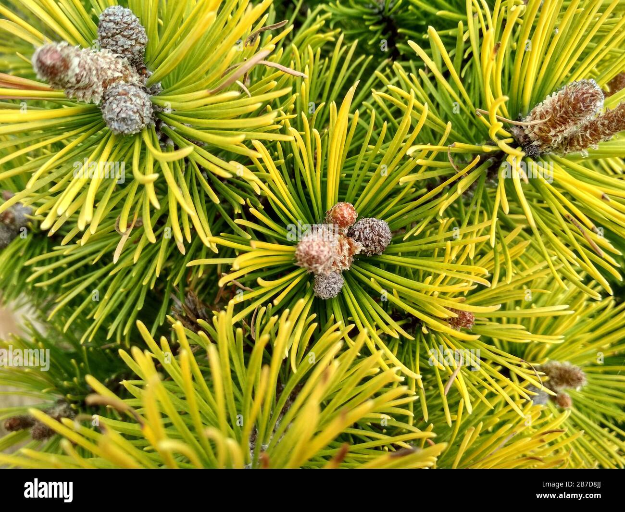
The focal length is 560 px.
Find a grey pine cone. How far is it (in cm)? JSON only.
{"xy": [123, 34], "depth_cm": 12.9}
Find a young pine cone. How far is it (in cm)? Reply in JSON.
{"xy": [82, 70], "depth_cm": 11.7}
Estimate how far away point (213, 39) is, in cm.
13.0
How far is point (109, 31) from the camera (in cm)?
12.9
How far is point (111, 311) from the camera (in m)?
0.164
